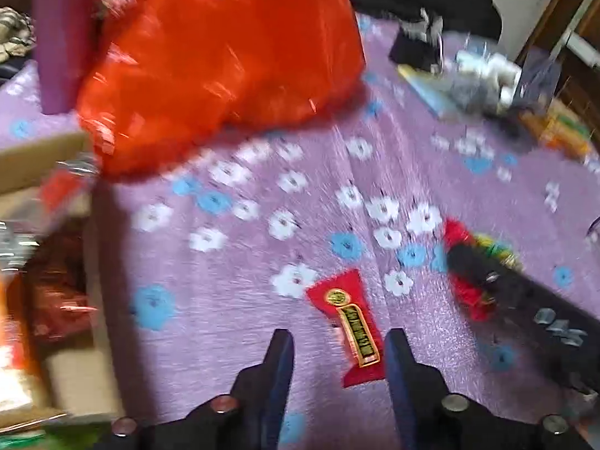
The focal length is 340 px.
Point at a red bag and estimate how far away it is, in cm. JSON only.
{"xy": [228, 25], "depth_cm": 17.6}
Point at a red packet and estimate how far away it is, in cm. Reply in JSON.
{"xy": [339, 297], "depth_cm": 20.4}
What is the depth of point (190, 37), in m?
0.170
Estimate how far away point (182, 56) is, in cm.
17.6
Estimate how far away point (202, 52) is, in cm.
18.2
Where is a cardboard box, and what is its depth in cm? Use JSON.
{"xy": [78, 366], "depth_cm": 13.5}
